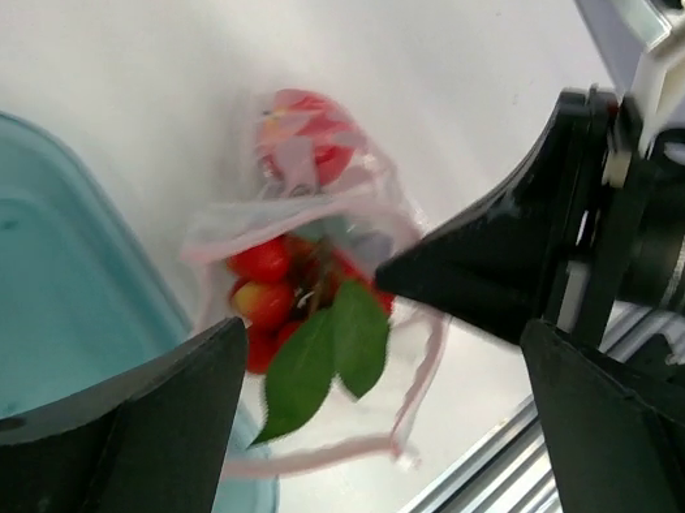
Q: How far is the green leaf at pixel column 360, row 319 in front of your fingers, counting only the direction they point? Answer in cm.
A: 9.3
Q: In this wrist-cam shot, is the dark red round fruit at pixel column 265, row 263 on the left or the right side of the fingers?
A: left
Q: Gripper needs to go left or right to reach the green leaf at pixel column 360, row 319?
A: left
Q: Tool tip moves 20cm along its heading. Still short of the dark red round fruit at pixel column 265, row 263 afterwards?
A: no
